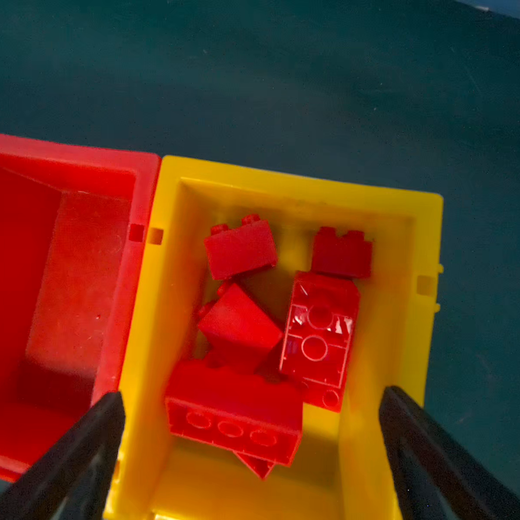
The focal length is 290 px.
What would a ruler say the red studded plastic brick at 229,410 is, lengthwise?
The true length of the red studded plastic brick at 229,410, not its pixel size, is 6 centimeters.
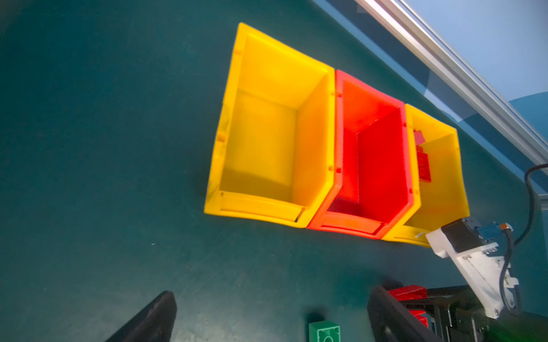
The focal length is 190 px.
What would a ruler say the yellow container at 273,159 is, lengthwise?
The true length of the yellow container at 273,159, not its pixel size, is 18 centimeters.
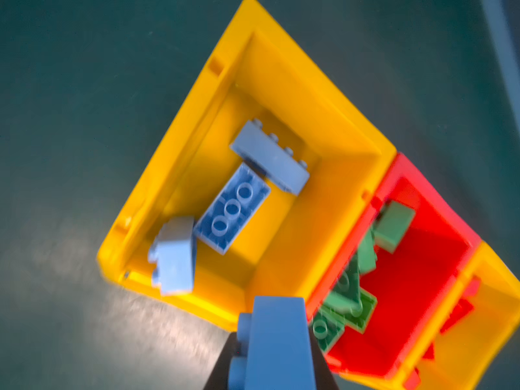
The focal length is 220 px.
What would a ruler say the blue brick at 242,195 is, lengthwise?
The true length of the blue brick at 242,195, not its pixel size, is 7 centimeters.
